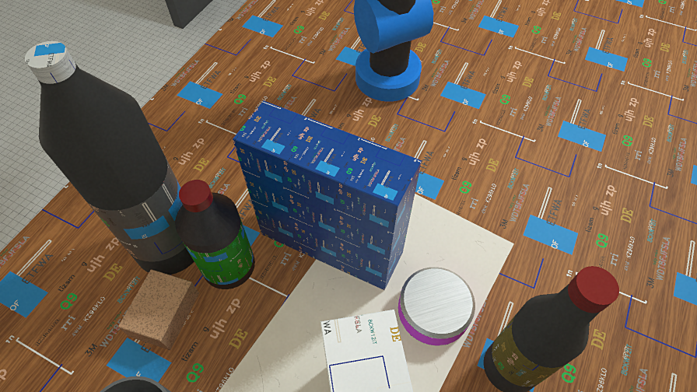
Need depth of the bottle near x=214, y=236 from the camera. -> 50.6 centimetres.
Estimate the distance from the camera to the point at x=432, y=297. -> 56.1 centimetres.
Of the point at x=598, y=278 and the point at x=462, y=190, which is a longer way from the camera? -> The point at x=462, y=190.
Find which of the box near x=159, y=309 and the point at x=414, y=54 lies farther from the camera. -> The point at x=414, y=54.
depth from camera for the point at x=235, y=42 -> 84.8 centimetres.
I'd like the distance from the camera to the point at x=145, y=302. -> 55.7 centimetres.
